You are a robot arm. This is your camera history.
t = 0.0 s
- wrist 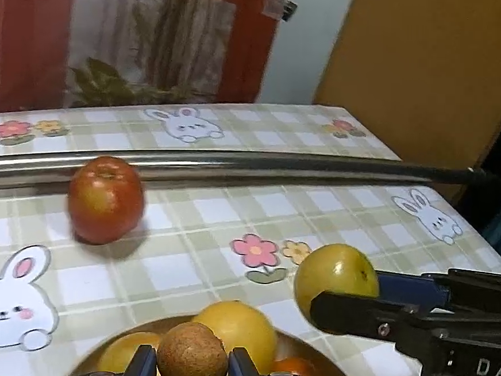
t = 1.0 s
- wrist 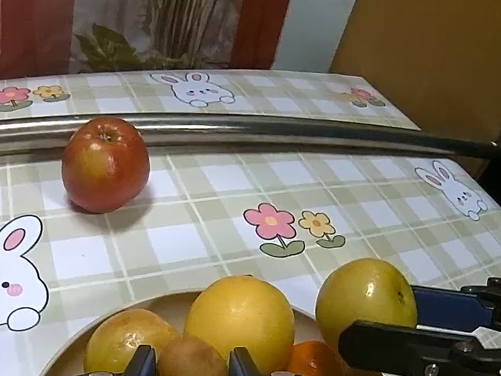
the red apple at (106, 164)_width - 59 millimetres.
